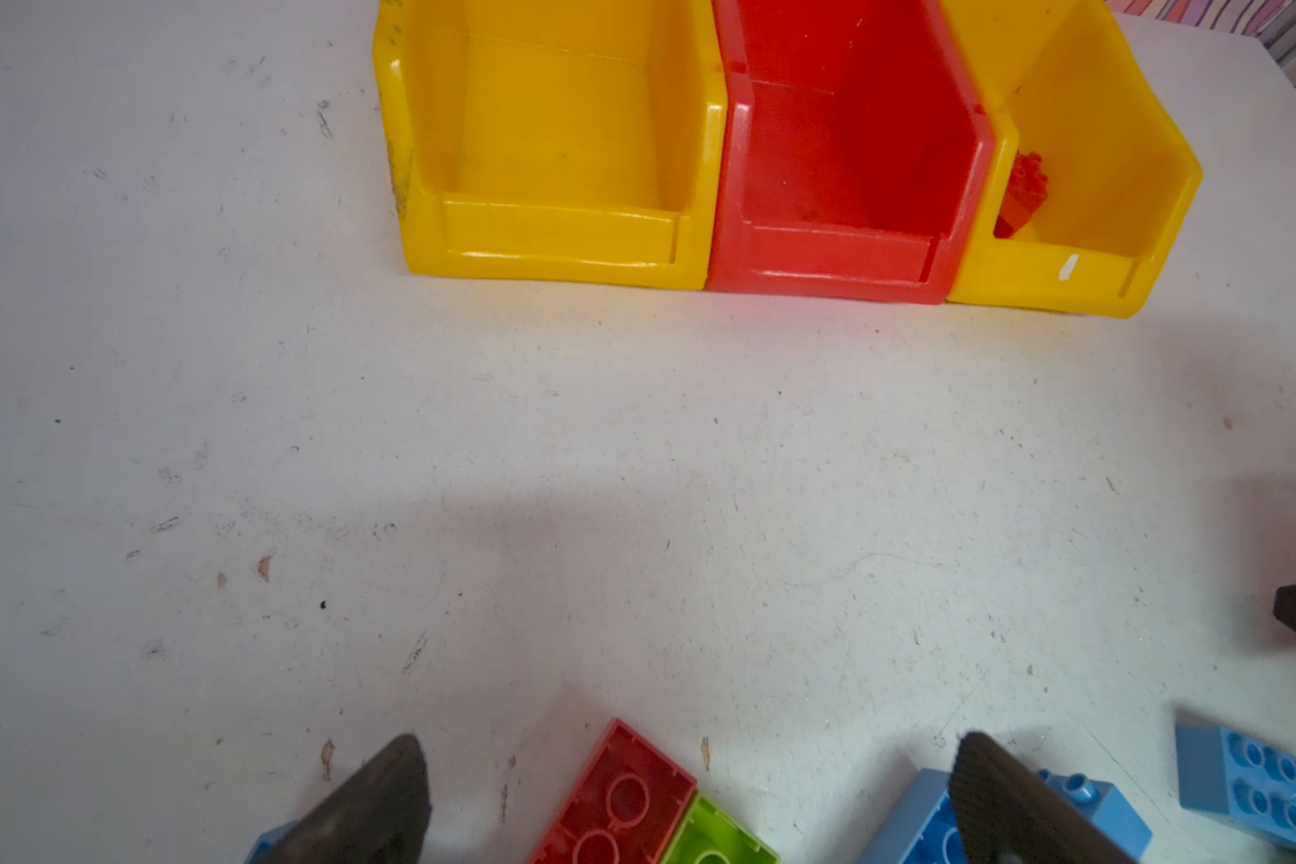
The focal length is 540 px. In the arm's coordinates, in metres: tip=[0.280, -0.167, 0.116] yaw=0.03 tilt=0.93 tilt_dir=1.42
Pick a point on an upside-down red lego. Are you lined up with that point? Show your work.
Upside-down red lego: at (599, 840)
Going straight down, the gripper lands at: (618, 757)
Error right in the image ~ -0.005 m
Error up in the image ~ -0.022 m
Image right, in the arm's axes = (cos(yaw), sin(yaw)) = (cos(0.03), sin(0.03)) = (1.000, 0.030)
Image up, in the arm's axes = (-sin(yaw), cos(yaw)) = (-0.030, 1.000)
Move = error right * image right + error up * image up = -0.005 * (1.000, 0.030) + (-0.022) * (-0.030, 1.000) = (-0.004, -0.022) m
New position = tip + move = (0.280, -0.167) + (-0.004, -0.022) = (0.276, -0.189) m
Distance to move = sqrt((-0.004)**2 + (-0.022)**2) = 0.022 m
Lined up (within 0.02 m)? 0.022 >= 0.02, so no
